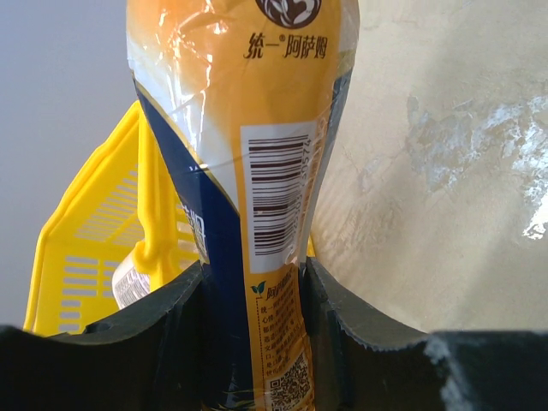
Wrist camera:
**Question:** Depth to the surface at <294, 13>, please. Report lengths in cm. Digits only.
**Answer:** 6.3

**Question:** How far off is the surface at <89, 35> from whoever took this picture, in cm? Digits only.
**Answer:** 48.3

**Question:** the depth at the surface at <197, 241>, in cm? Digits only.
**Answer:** 8.8

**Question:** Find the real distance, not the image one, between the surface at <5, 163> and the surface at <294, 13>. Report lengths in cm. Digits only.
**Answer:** 58.2

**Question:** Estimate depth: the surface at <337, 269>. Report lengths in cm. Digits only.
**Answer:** 39.5

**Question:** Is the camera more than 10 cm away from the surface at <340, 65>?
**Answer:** no

